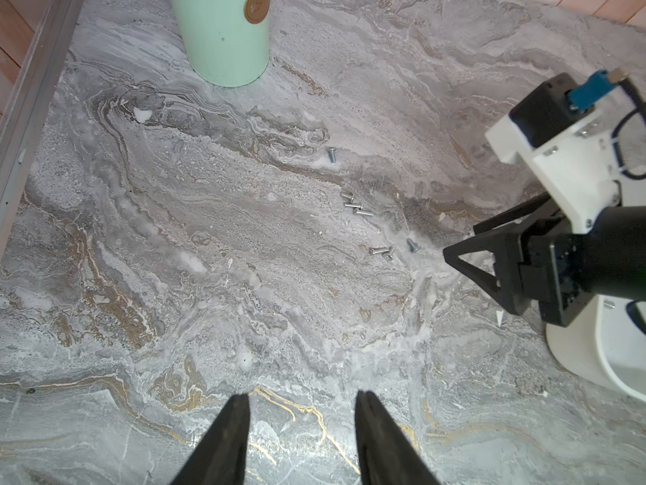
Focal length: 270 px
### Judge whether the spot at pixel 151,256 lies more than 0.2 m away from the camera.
Yes.

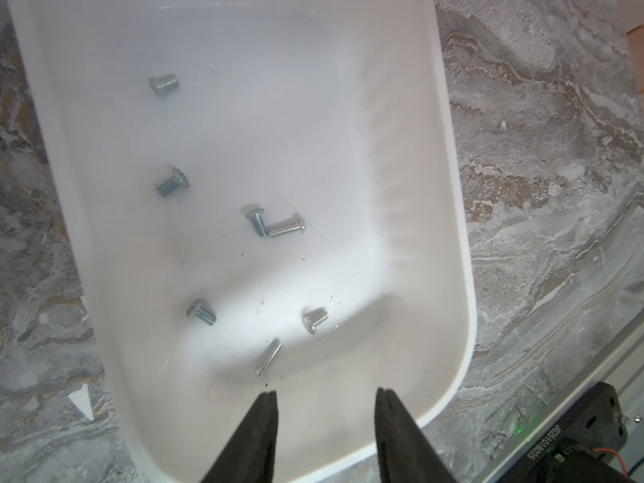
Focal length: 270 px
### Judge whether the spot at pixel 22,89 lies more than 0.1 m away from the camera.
Yes.

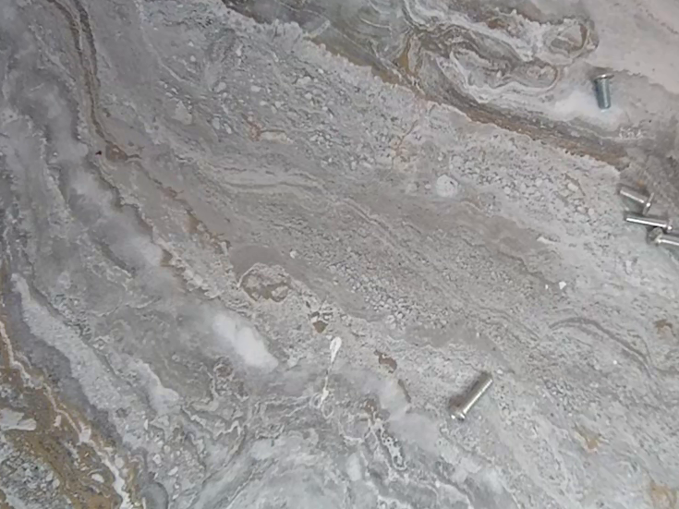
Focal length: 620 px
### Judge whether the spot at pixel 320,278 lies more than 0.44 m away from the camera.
No.

